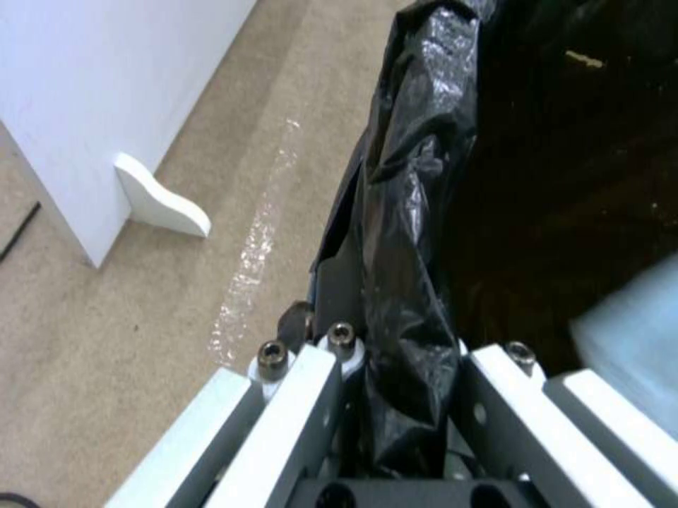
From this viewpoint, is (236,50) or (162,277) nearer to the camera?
(162,277)

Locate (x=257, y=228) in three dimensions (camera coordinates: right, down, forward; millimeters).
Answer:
(-151, -34, 647)

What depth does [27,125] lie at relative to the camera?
40.2 centimetres

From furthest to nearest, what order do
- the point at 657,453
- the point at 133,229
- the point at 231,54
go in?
the point at 231,54 → the point at 133,229 → the point at 657,453

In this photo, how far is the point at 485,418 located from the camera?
82mm

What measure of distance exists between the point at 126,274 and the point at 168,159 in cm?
21.1

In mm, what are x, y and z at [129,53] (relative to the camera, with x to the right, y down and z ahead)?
(-329, -237, 539)

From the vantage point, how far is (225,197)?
67.3 centimetres

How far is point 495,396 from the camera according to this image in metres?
0.078

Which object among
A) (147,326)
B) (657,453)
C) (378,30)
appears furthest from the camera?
(378,30)

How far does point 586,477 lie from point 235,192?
2.232 feet

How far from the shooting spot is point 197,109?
0.773m

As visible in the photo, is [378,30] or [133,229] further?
[378,30]

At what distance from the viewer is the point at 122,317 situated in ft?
1.780

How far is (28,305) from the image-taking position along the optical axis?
0.536 m

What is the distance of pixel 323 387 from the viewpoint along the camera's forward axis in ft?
0.264

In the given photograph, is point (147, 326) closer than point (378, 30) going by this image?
Yes

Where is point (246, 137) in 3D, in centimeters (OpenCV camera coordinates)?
(-20.1, -19.0, 75.3)

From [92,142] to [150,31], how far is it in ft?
0.604

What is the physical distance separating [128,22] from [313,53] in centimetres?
49.4

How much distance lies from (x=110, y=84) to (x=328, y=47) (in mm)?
581

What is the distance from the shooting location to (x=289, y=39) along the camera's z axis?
0.939m
